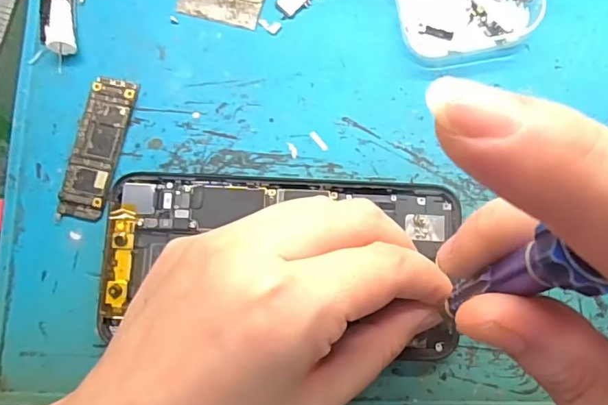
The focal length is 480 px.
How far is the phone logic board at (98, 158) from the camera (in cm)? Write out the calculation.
Opposite edges: (118, 80), (77, 219)
Actual span ≈ 6.4 cm
Apparent span = √((118 − 77)² + (219 − 80)²) = 145 px
Distance from the camera = focal length × actual span / apparent span = 480 × 6.4 / 145 = 21.2 cm
